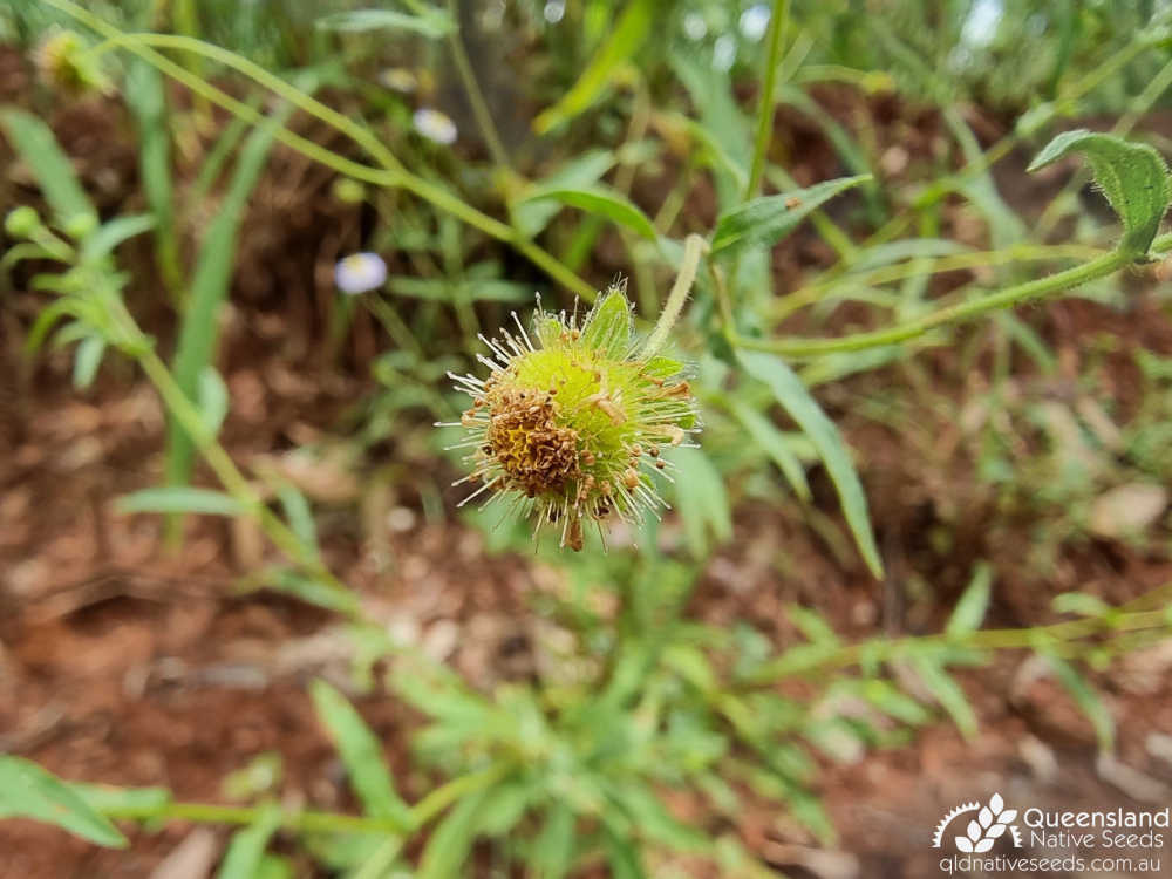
Which of these is closer to the viewer: the blade of grass at (212, 288) or the plant stem at (317, 817)? -> the plant stem
From the plant stem at (317, 817), how far is the blade of grass at (212, 288)? -> 3.4 in
Give me the range from the camera to the spot at (560, 9). -> 7.6 in
Could you estimate how far the spot at (864, 594) is from the camera? -> 7.9 in
How far do you reckon the spot at (290, 436) is from the spot at (560, 9)? -> 4.3 in
How much is the distance from the spot at (227, 536) to the spot at (864, 594)? -> 5.3 in
